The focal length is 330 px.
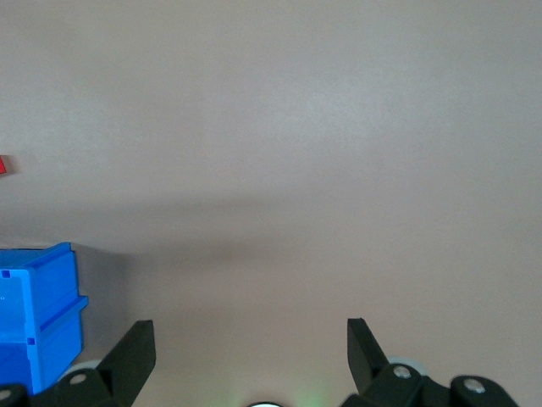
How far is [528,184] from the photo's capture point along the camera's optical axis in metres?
0.621

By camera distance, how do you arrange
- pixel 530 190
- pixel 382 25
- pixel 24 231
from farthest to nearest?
pixel 24 231 > pixel 530 190 > pixel 382 25

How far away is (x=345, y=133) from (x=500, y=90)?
292 mm

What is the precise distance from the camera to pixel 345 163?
2.052 feet

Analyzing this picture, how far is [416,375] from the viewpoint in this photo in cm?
10.2

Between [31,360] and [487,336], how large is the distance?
85.5cm

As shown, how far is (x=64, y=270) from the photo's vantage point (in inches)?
24.91

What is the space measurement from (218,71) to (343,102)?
0.785 feet

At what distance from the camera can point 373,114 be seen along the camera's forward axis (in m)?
0.609

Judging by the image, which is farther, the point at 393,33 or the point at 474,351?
the point at 474,351

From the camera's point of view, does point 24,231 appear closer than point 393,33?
No

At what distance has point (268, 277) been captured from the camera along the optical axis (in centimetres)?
66.7

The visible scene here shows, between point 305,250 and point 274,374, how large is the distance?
28.4cm

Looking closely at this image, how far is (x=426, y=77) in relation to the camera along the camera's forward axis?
596 millimetres

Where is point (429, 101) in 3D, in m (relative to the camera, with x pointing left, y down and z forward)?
(-0.290, -0.191, 0.602)

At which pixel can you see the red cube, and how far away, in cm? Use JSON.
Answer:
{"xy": [1, 166], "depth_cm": 63.6}

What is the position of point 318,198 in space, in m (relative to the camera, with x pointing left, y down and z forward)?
(-0.087, -0.012, 0.638)

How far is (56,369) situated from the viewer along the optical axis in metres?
0.594
